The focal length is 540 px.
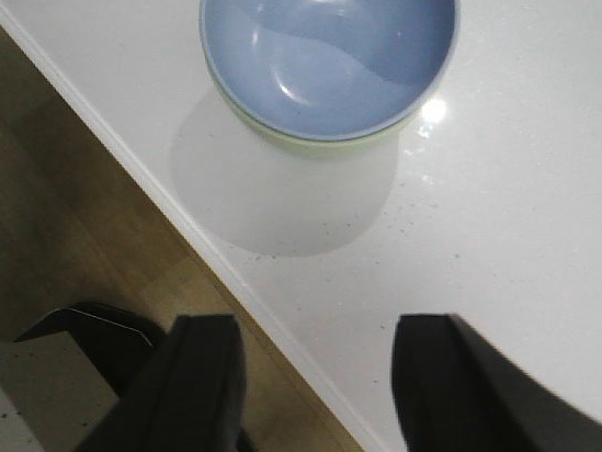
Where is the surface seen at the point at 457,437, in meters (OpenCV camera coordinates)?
(0.023, 0.031, 0.082)

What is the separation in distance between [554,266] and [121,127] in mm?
275

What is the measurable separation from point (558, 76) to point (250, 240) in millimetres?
230

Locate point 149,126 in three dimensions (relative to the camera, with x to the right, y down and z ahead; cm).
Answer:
(-9.5, -6.3, 34.0)

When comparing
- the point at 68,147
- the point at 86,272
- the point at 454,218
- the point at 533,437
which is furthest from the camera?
the point at 68,147

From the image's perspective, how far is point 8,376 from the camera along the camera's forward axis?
0.67m

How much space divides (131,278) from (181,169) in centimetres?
82.4

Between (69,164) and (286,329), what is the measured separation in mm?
1020

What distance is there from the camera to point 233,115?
1.128ft

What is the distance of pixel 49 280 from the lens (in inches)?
43.12

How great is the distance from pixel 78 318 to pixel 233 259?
0.72m

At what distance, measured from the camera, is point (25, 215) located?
1.14m

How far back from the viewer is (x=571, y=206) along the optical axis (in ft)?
1.07

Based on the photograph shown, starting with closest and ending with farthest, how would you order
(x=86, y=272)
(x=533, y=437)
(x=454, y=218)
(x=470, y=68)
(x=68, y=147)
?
(x=533, y=437) < (x=454, y=218) < (x=470, y=68) < (x=86, y=272) < (x=68, y=147)

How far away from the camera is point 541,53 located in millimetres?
362

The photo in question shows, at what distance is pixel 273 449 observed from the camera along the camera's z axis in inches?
39.30

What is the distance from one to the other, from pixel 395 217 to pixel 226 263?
4.09 inches

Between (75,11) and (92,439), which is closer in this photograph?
(92,439)

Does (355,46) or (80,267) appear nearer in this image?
(355,46)

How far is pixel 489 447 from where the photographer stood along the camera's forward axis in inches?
3.14

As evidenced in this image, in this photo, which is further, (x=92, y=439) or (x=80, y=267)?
(x=80, y=267)

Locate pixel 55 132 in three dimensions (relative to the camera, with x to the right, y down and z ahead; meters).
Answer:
(-0.542, -0.207, 1.199)

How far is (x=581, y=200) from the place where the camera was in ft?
1.08
